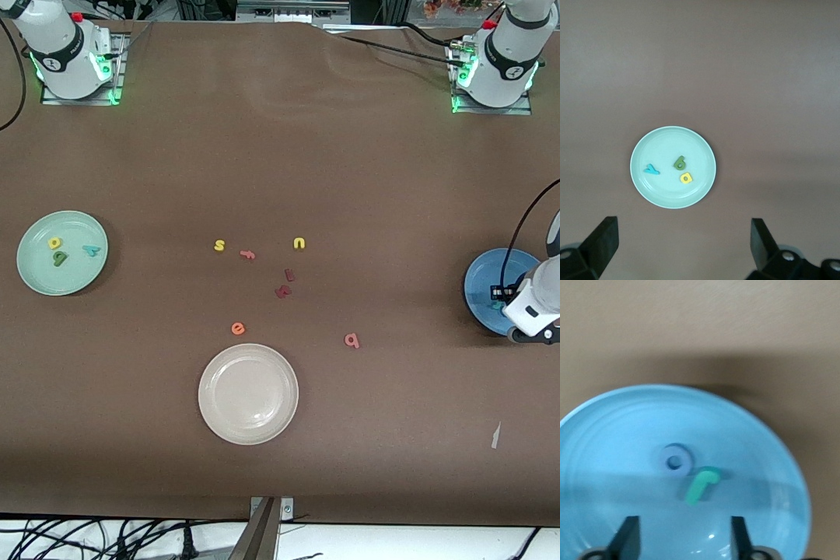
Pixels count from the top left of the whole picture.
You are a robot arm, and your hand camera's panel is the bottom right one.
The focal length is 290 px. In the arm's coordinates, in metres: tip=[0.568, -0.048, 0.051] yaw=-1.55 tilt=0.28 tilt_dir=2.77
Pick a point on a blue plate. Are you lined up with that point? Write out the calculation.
Blue plate: pixel (575, 464)
Spot straight below the gripper: (695, 485)
Error right in the picture ≈ -0.088 m
Error up in the picture ≈ 0.017 m
Picture right, in the arm's axes = (cos(yaw), sin(yaw)) = (cos(-1.55), sin(-1.55)) = (0.021, -1.000)
Picture up, in the arm's axes = (-sin(yaw), cos(yaw)) = (1.000, 0.021)
Move = error right × picture right + error up × picture up = -0.088 × (0.021, -1.000) + 0.017 × (1.000, 0.021) = (0.015, 0.088) m
Goal = tip + move = (0.568, -0.048) + (0.015, 0.088) = (0.583, 0.040) m
Distance to move = √(0.015² + 0.088²) = 0.089 m
Lined up (within 0.02 m)? 0.089 ≥ 0.02, so no
